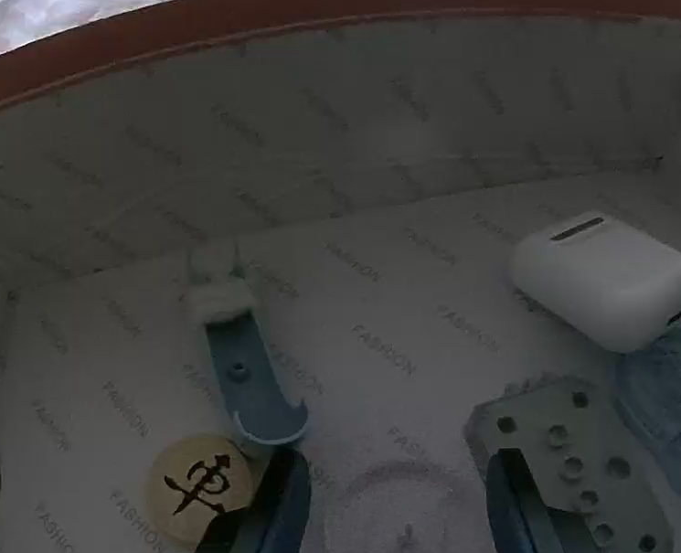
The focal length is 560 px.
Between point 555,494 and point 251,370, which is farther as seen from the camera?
point 251,370

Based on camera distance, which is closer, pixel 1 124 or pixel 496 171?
pixel 1 124

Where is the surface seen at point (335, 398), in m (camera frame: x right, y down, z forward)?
(-0.002, 0.034, 0.157)

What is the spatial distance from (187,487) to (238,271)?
0.251ft

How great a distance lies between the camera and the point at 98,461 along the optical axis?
148 millimetres

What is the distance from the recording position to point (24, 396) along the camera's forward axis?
0.163 metres

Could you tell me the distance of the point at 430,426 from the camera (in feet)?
0.491

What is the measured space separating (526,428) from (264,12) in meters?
0.131

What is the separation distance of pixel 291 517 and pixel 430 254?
11.1cm

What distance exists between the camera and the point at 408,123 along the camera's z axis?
0.176 metres

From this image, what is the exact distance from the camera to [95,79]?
0.137m

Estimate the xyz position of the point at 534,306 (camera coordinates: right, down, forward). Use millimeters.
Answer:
(62, 9, 172)

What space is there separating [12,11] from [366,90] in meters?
0.347

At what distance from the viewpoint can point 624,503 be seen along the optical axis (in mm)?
125

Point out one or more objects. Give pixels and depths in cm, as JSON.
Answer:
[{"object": "white case", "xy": [603, 281], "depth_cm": 14.2}, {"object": "wooden token", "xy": [201, 484], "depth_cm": 13.0}, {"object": "grey plate", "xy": [571, 466], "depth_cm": 13.3}, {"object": "blue hook", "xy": [247, 373], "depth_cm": 14.9}, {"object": "open box", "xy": [311, 90], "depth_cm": 15.9}]

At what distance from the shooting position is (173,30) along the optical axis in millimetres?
134

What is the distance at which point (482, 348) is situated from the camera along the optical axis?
0.538ft
